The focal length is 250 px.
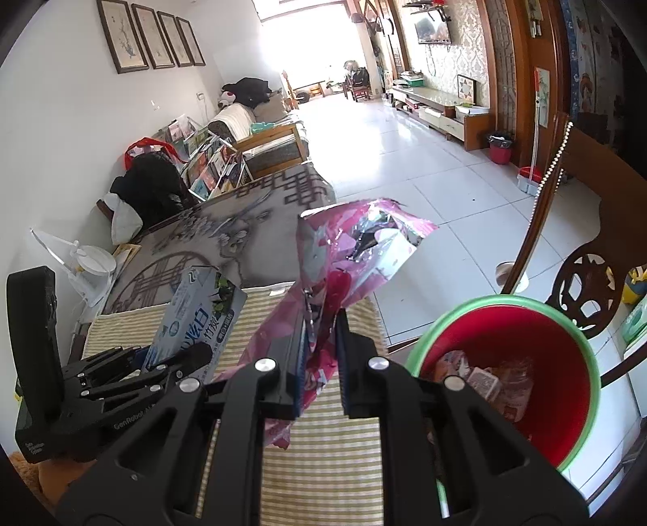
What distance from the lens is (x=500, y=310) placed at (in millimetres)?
236

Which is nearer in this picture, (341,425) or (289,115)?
(341,425)

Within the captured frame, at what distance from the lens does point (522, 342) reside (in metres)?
0.234

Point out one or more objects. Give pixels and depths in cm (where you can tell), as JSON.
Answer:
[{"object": "crumpled pink snack wrapper", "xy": [347, 251]}, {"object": "small red bin", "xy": [499, 152], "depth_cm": 161.7}, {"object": "white tiled floor", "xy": [425, 161], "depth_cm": 200.0}, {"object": "dark wooden chair", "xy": [616, 226]}]

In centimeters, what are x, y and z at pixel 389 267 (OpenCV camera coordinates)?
(3.1, 0.6, 11.0)

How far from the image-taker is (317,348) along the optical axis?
0.099 meters

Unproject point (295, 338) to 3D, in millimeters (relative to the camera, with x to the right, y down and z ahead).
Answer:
(-10, 31, 87)

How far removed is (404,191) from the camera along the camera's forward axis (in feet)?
5.791

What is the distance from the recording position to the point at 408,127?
8.747 ft

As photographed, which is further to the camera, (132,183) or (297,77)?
(297,77)

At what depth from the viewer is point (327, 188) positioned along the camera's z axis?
1.992 feet

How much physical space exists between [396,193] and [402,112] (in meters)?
2.240

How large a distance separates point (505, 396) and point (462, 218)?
55.83 inches

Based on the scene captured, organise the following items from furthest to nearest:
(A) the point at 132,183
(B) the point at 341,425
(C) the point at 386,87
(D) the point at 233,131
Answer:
(C) the point at 386,87
(D) the point at 233,131
(A) the point at 132,183
(B) the point at 341,425

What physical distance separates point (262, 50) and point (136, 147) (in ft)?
9.385

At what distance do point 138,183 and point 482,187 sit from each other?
213.5 centimetres

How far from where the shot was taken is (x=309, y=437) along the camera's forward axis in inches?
8.94

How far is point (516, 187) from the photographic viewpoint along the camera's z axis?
1.448m
